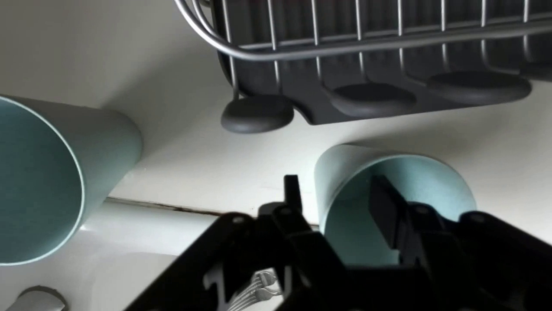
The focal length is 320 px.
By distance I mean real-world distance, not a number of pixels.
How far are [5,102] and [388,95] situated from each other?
0.205 metres

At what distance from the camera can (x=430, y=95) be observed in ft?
0.877

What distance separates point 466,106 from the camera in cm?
28.0

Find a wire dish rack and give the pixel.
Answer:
(345, 51)

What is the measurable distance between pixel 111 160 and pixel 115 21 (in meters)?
0.127

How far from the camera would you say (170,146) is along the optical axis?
0.930 feet

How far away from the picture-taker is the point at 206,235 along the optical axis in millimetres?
109

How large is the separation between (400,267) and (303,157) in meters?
0.196

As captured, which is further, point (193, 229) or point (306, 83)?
point (193, 229)

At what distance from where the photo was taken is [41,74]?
26.6 cm

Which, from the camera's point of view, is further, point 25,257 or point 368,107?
point 25,257

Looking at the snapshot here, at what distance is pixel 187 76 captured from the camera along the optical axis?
271mm

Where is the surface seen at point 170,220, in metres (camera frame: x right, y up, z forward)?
(-0.098, -0.061, 0.297)

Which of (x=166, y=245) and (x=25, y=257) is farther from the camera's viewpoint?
(x=166, y=245)

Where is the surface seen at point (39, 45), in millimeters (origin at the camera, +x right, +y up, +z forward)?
(-192, 90, 261)

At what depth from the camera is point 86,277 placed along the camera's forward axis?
0.307 meters

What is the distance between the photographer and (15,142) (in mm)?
213

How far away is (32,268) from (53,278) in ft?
0.068
